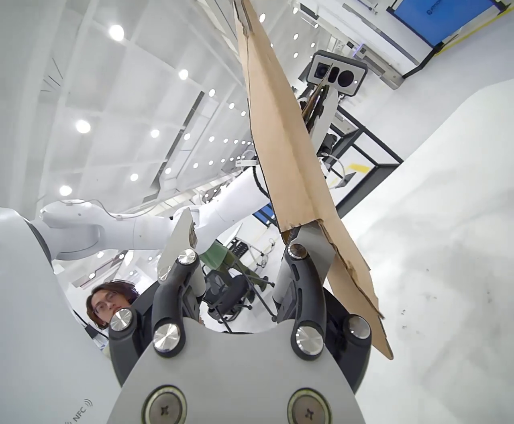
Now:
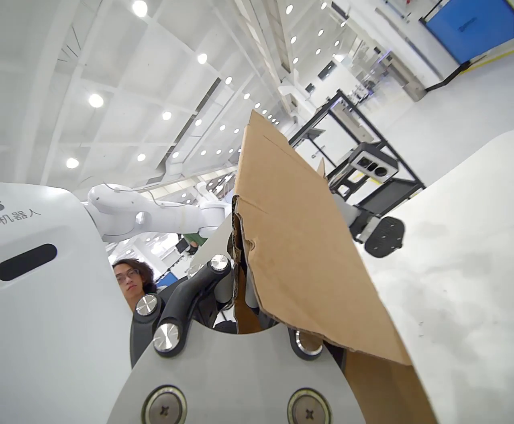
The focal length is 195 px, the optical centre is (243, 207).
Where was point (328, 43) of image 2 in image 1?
[305, 46]
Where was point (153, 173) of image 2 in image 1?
[148, 191]
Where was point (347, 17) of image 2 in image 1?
[317, 16]
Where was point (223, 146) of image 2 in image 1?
[214, 157]
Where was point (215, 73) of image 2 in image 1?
[197, 87]
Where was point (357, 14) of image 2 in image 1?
[326, 12]
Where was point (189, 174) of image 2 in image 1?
[184, 188]
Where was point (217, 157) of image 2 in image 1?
[210, 168]
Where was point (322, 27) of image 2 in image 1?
[296, 31]
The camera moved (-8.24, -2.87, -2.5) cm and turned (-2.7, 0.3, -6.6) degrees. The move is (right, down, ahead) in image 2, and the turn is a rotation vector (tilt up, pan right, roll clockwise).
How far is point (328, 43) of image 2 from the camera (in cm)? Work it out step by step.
Match in image 1: (305, 46)
Lens distortion: too large to triangulate
Depth ≈ 431.9 cm
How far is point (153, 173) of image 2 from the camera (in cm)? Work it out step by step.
Match in image 1: (148, 191)
Lens distortion: small
Corrected for the turn = (148, 191) rotated by (2.7, -0.3, 6.6) degrees = (149, 171)
Shift in x = 149 - 153 = -4 px, too small to triangulate
Depth ≈ 485.2 cm
